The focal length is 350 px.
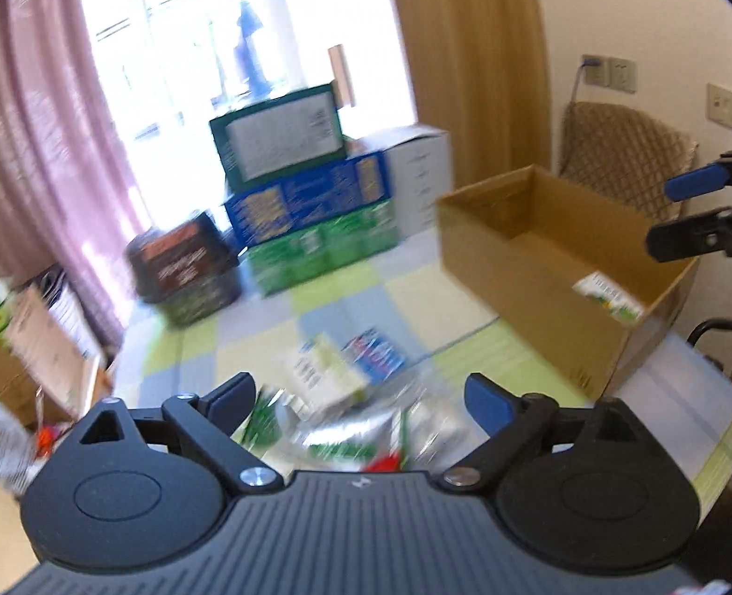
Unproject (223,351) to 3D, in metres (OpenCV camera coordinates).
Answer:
(-0.224, 0.086, 0.511)

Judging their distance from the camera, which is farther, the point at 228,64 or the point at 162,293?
the point at 228,64

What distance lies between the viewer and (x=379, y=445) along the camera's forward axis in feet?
1.04

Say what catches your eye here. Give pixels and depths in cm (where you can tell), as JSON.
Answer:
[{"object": "quilted chair", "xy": [634, 139], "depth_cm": 59.7}, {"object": "white-green carton", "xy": [321, 373], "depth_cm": 40.2}, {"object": "blue packet", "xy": [375, 357], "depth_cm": 41.3}, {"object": "green-and-white spray carton", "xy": [608, 296], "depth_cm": 39.3}, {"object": "open cardboard box", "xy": [531, 256]}]

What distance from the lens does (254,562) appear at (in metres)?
0.04

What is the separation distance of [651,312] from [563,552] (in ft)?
1.02

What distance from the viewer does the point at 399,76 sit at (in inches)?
26.91

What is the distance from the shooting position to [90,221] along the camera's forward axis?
116.5 cm

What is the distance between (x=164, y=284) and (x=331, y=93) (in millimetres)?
399

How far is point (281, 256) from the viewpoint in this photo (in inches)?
22.18

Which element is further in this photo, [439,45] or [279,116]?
[439,45]

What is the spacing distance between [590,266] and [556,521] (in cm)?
56.9

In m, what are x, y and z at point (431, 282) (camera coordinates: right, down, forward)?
(0.104, -0.023, 0.548)

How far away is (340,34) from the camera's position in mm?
824

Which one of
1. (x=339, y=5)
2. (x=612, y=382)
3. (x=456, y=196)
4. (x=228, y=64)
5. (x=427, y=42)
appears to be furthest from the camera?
(x=228, y=64)

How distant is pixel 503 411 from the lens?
0.339ft

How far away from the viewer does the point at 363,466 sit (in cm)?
31.1

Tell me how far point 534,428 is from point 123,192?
1630 mm
